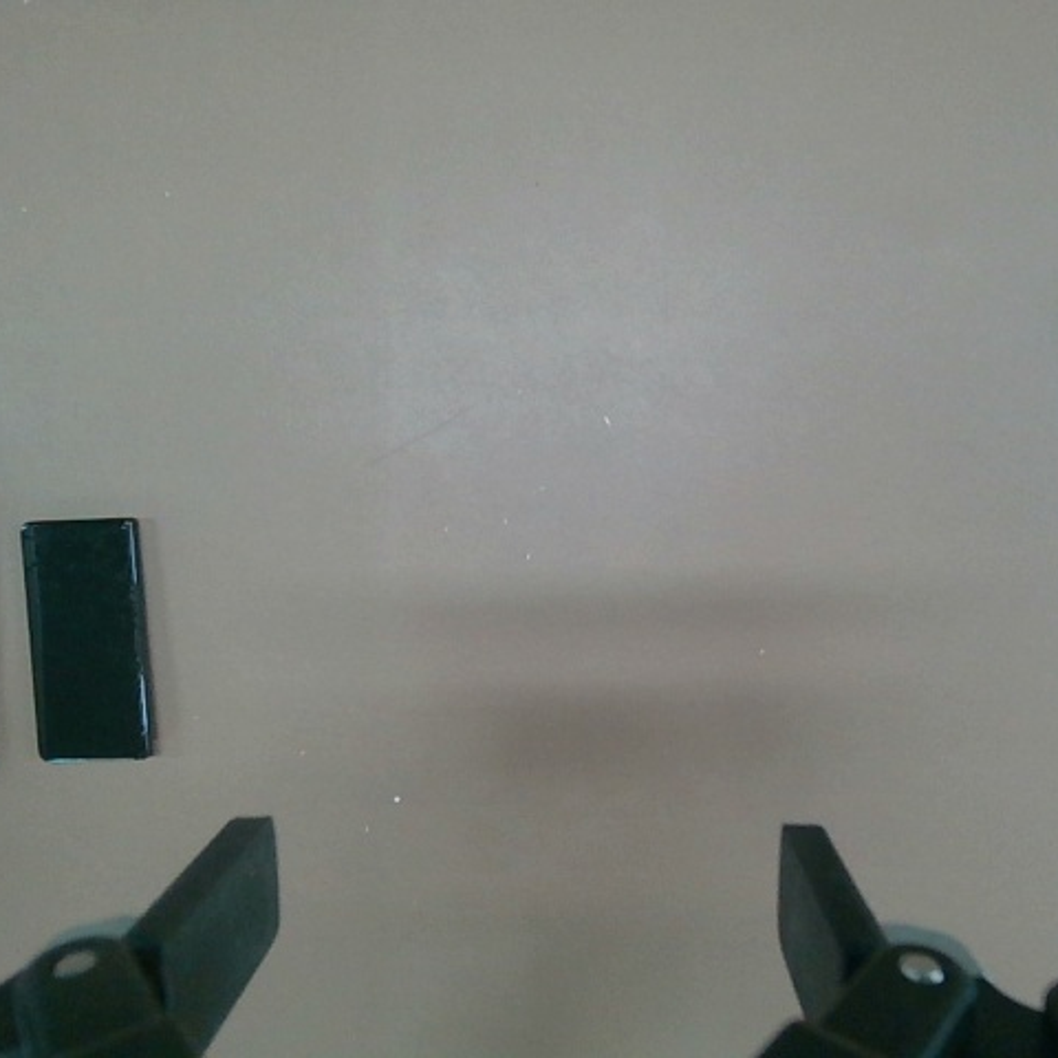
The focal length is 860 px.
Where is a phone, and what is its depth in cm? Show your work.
Location: (87, 607)
Edge pixels: (79, 520), (98, 757)
Size in the image = √((98 − 79)² + (757 − 520)²) = 238 px
Physical size ≈ 15.7 cm
Depth = focal length × physical size ÷ size in the image = 860 × 15.7 ÷ 238 = 56.7 cm
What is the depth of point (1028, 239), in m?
0.532
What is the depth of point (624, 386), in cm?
54.0
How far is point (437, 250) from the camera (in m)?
0.533
